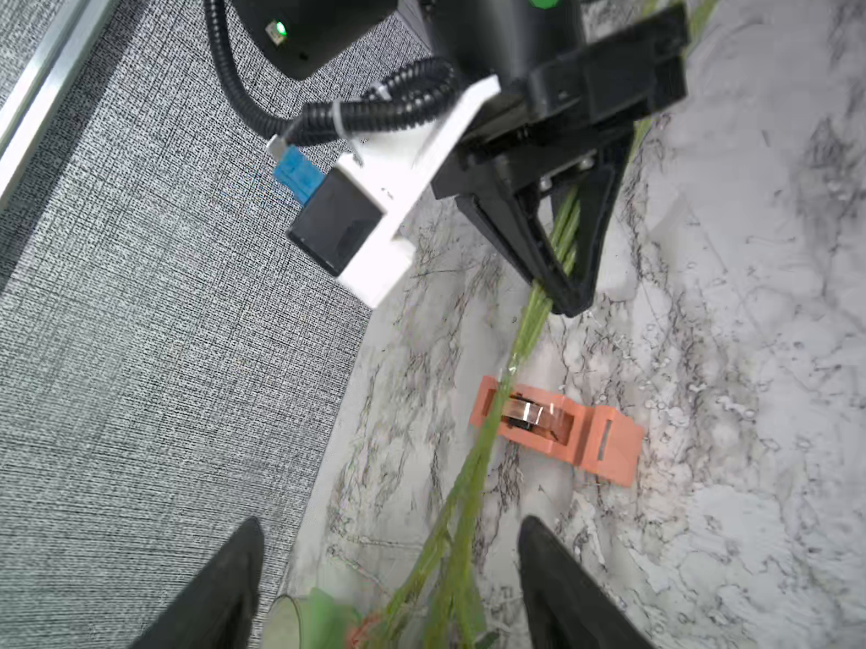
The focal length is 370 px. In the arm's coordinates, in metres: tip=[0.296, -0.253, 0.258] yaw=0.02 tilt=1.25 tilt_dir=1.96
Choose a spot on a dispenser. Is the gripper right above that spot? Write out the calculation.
Dispenser: pixel (562, 430)
Where the gripper would land: (672, 575)
Gap right in the image ≈ -0.021 m
Gap up in the image ≈ 0.080 m
Image right, in the arm's axes = (cos(yaw), sin(yaw)) = (cos(0.02), sin(0.02)) = (1.000, 0.020)
Image up, in the arm's axes = (-sin(yaw), cos(yaw)) = (-0.020, 1.000)
Move = gap right × image right + gap up × image up = -0.021 × (1.000, 0.020) + 0.080 × (-0.020, 1.000) = (-0.023, 0.080) m
New position = tip + move = (0.296, -0.253) + (-0.023, 0.080) = (0.273, -0.173) m
Length of the move = √((-0.023)² + 0.080²) = 0.083 m
Lined up (within 0.02 m)? 0.083 ≥ 0.02, so no
